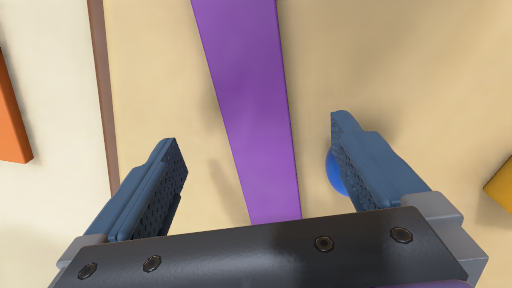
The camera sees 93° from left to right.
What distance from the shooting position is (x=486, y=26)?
0.160 m

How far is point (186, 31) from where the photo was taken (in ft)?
0.531

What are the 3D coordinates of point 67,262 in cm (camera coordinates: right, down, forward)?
(-6.0, 3.8, 7.8)

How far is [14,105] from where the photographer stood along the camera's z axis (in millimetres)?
216

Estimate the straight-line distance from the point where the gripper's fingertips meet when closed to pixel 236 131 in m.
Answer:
0.037

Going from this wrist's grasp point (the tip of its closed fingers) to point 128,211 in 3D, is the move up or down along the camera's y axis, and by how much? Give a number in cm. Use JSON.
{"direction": "down", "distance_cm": 2.7}

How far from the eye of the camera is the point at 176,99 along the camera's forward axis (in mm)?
186

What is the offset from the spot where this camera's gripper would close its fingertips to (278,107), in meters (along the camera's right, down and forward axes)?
(0.017, -0.026, 0.023)

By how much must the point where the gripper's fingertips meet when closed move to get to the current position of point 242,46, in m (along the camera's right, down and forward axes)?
(-0.008, -0.062, 0.002)

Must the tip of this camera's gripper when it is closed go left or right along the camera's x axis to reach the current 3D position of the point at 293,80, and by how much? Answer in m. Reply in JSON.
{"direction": "right", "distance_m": 0.028}

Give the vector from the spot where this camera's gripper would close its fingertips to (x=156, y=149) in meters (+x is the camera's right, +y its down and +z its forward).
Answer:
(-0.056, 0.003, -0.015)

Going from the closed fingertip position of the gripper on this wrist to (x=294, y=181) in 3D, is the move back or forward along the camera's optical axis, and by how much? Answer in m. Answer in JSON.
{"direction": "forward", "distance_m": 0.057}

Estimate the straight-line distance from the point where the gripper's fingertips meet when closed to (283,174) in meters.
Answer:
0.064

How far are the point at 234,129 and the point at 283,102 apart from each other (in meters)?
0.042

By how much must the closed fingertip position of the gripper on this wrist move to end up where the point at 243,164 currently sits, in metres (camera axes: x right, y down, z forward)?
(-0.009, 0.017, 0.048)

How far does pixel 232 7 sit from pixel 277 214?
174 mm

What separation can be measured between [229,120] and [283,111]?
0.040 m

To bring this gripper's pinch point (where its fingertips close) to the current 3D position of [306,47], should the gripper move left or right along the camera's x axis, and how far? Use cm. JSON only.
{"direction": "right", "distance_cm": 3.6}

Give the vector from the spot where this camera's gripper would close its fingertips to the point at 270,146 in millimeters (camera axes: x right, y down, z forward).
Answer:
(12, 2, 39)

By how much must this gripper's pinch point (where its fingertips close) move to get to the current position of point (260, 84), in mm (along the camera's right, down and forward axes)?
(4, -41, 14)
